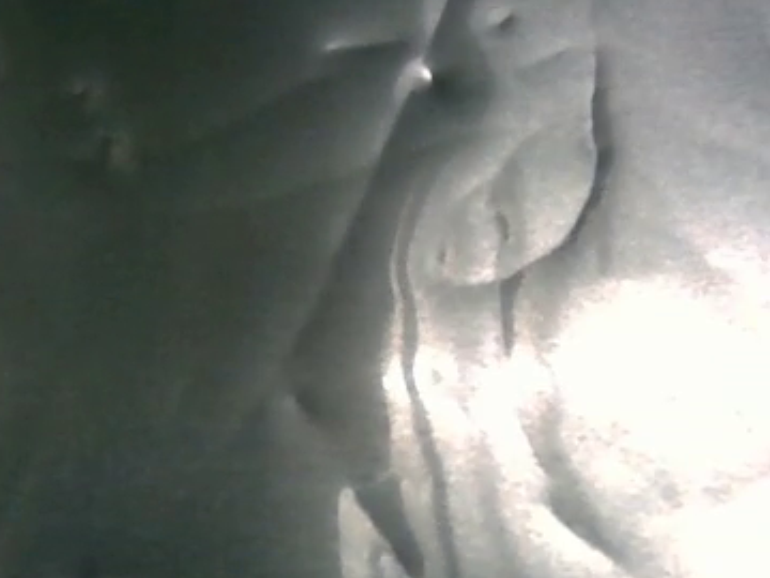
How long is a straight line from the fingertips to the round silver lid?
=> around 7.8 cm
